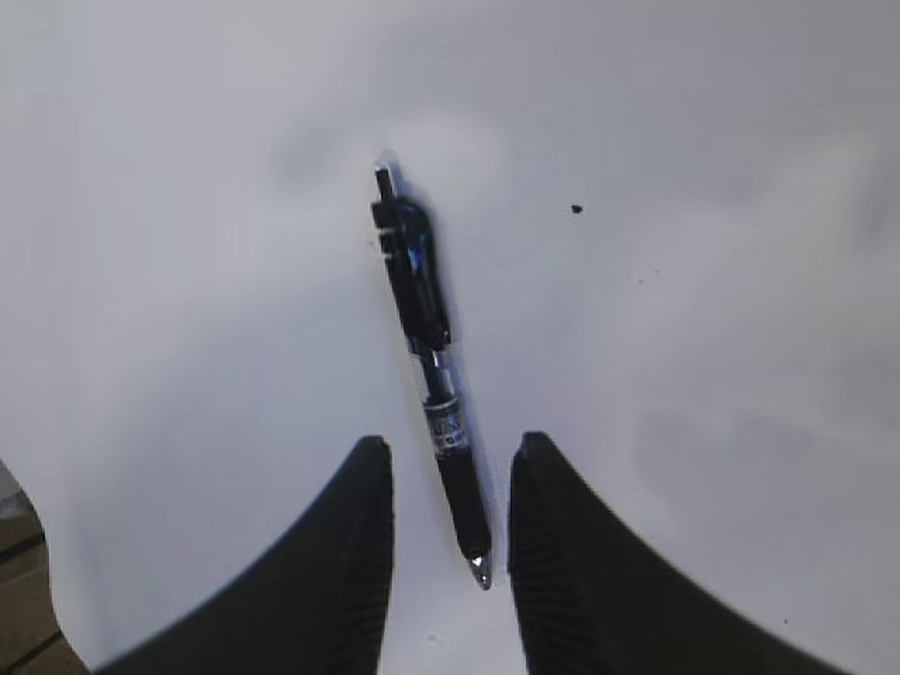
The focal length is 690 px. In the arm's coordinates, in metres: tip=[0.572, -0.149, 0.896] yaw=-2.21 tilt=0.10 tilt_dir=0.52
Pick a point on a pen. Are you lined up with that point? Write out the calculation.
Pen: pixel (401, 221)
Spot straight below the gripper: (468, 270)
Error right in the picture ~ -0.020 m
Error up in the picture ~ 0.016 m
Picture right, in the arm's axes = (cos(yaw), sin(yaw)) = (cos(-2.21), sin(-2.21)) = (-0.597, -0.803)
Picture up, in the arm's axes = (-sin(yaw), cos(yaw)) = (0.803, -0.597)
Move = error right * picture right + error up * picture up = -0.020 * (-0.597, -0.803) + 0.016 * (0.803, -0.597) = (0.025, 0.007) m
Target = tip + move = (0.572, -0.149) + (0.025, 0.007) = (0.597, -0.142) m
Length of the move = sqrt(0.025**2 + 0.007**2) = 0.026 m
Lined up (within 0.02 m)? 0.026 >= 0.02, so no
